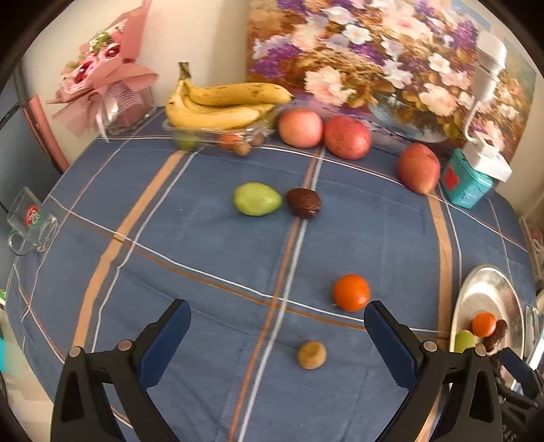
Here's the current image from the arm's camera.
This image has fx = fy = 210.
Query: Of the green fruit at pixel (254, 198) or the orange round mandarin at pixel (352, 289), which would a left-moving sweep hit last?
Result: The green fruit.
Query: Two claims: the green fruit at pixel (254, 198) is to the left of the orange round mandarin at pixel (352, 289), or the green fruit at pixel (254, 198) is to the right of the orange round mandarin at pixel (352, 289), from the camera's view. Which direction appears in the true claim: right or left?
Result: Left.
